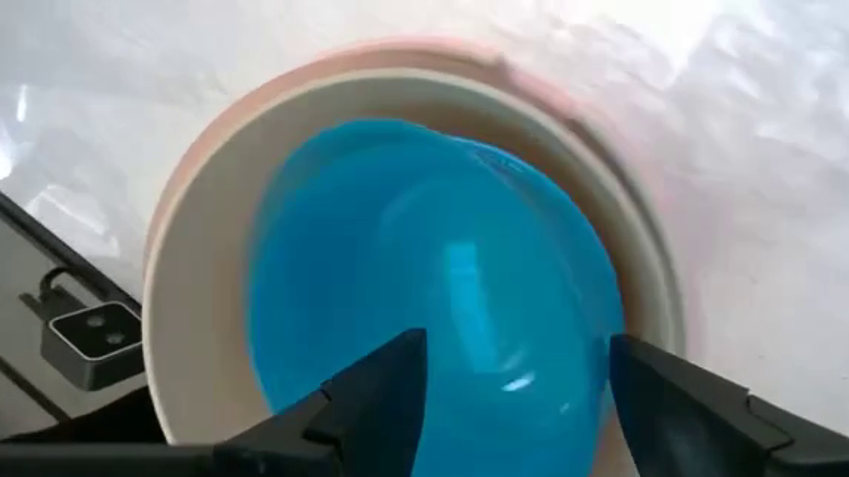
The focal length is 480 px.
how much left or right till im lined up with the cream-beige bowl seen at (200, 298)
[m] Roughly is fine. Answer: left: 0.11 metres
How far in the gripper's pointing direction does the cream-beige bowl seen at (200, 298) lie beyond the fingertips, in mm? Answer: about 59 millimetres
